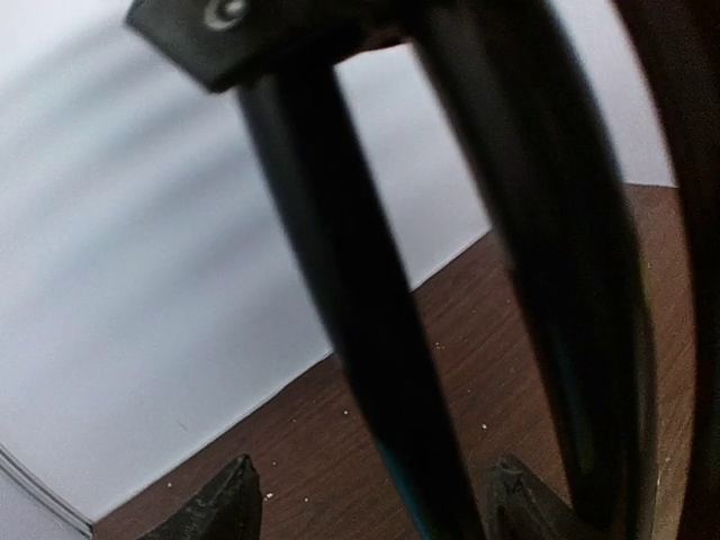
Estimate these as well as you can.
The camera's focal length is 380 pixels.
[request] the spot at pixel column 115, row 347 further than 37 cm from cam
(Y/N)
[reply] Y
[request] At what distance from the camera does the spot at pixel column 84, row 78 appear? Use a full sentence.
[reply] Looking through the camera, the spot at pixel column 84, row 78 is about 37.5 cm away.
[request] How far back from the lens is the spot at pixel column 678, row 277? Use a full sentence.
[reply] Relative to the camera, the spot at pixel column 678, row 277 sits at a depth of 34.2 cm.
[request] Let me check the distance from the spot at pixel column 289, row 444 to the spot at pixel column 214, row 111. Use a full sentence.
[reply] Measured in 3D, the distance from the spot at pixel column 289, row 444 to the spot at pixel column 214, row 111 is 45.9 cm.
